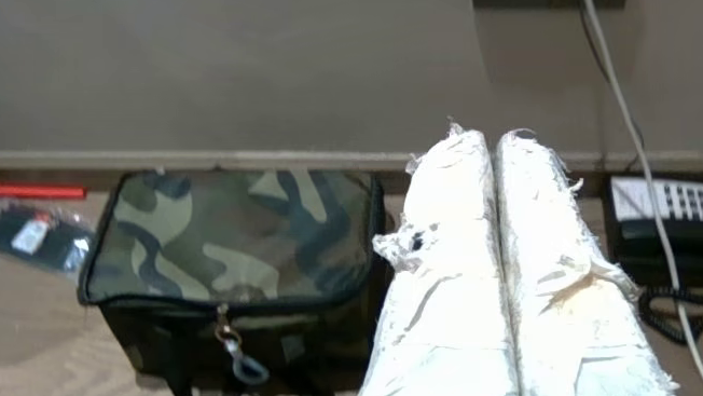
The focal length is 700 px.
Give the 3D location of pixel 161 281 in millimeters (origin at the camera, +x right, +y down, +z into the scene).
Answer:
(-204, 90, 776)

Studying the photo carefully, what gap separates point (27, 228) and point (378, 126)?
1.826ft

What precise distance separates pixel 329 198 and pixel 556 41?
337 mm

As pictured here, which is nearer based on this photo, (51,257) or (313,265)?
(313,265)

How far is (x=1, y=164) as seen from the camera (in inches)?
43.77

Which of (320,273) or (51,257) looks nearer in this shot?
(320,273)

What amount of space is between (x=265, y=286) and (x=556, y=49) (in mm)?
450

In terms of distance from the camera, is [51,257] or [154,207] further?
[51,257]

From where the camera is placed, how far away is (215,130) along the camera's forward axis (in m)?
1.012

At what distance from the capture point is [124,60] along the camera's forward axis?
931 mm

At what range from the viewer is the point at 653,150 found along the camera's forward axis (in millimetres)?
945

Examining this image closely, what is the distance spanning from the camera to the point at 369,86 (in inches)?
36.20

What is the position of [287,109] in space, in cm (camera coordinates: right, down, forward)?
(-8.7, -12.2, 96.7)

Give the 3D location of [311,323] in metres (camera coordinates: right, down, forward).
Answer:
(-0.042, 0.133, 0.748)

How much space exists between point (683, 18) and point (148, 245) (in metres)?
0.677

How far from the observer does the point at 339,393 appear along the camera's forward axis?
2.787 feet

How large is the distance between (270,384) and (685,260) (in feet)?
1.814

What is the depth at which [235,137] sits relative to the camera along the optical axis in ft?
3.345

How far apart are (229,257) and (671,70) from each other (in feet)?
1.932

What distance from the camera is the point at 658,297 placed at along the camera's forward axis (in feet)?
2.802

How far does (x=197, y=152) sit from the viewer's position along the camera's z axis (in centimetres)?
105.0
